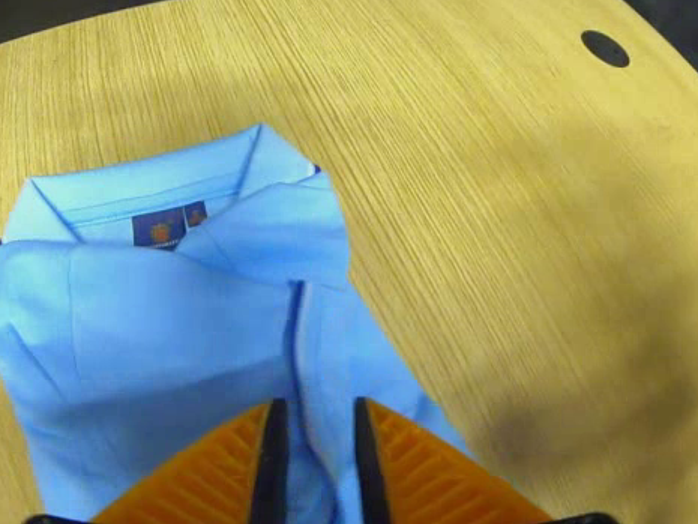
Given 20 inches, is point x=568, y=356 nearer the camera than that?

Yes

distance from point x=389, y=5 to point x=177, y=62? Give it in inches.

7.4 inches

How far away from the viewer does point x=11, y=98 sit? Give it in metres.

0.259 metres

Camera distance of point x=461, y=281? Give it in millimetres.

263 millimetres

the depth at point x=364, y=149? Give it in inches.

11.6 inches

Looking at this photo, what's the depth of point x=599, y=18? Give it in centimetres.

40.1 centimetres

